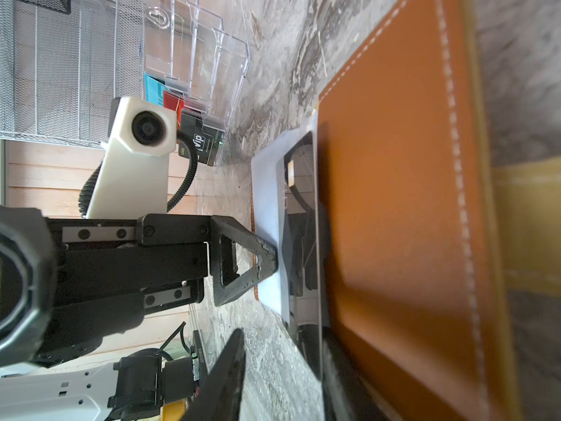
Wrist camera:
depth from camera for pixel column 324, row 231
A rough figure will do.
roughly 0.10 m
Camera-to-pixel column 129, row 109 range? A rough figure will do.
roughly 0.15 m
From pixel column 155, row 198, how far is pixel column 230, row 299? A rough figure will do.
roughly 0.09 m
Along the viewing direction, how far away is pixel column 177, row 222? A rough figure will do.
roughly 0.17 m
quick q: pixel column 185, row 255 farther from cam than pixel column 411, row 185? Write 1 for yes and 0 for no.
1
What depth does the camera see pixel column 230, row 299 at? A rough figure will do.
roughly 0.17 m
At what distance from the camera does pixel column 155, row 198 appear? A rough figure will do.
roughly 0.18 m
